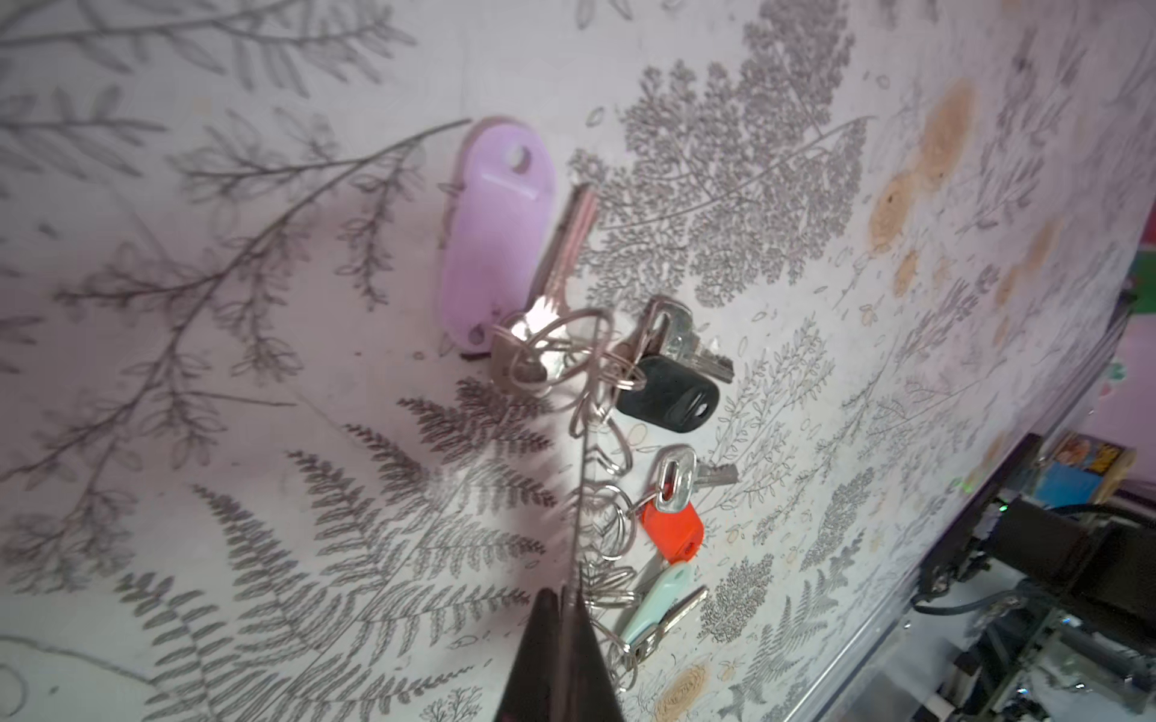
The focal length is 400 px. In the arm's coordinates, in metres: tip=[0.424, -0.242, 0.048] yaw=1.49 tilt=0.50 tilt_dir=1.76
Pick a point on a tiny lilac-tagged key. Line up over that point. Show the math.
Tiny lilac-tagged key: at (500, 227)
Spot straight below the gripper: (500, 517)
Error right in the image ≈ 0.003 m
Error up in the image ≈ 0.079 m
Image right, in the arm's axes = (cos(yaw), sin(yaw)) = (cos(1.49), sin(1.49)) = (0.081, 0.997)
Image up, in the arm's axes = (-sin(yaw), cos(yaw)) = (-0.997, 0.081)
Move = error right × image right + error up × image up = 0.003 × (0.081, 0.997) + 0.079 × (-0.997, 0.081) = (-0.079, 0.009) m
Target = tip + move = (0.424, -0.242) + (-0.079, 0.009) = (0.345, -0.233) m
Distance to move = √((-0.079)² + 0.009²) = 0.080 m
Lined up to begin with (within 0.02 m)? 0.080 ≥ 0.02, so no
